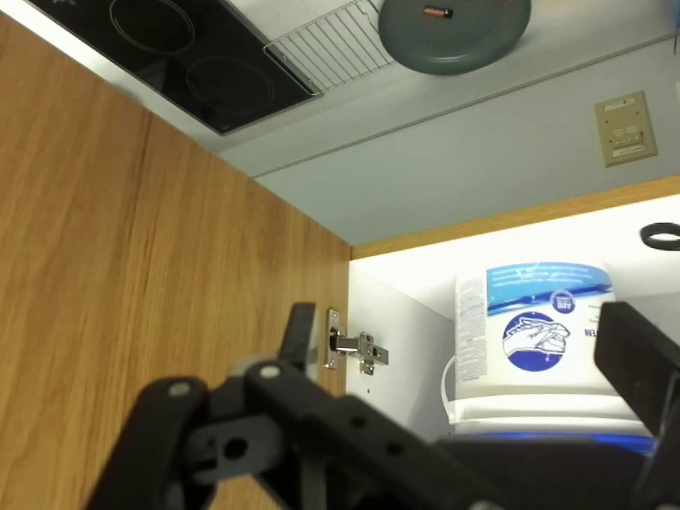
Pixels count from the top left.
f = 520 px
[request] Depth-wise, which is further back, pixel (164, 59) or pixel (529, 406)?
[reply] pixel (164, 59)
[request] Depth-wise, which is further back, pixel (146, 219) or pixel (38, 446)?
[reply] pixel (146, 219)
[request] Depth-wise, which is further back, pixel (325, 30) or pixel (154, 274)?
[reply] pixel (325, 30)
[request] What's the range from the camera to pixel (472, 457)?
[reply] 89 mm
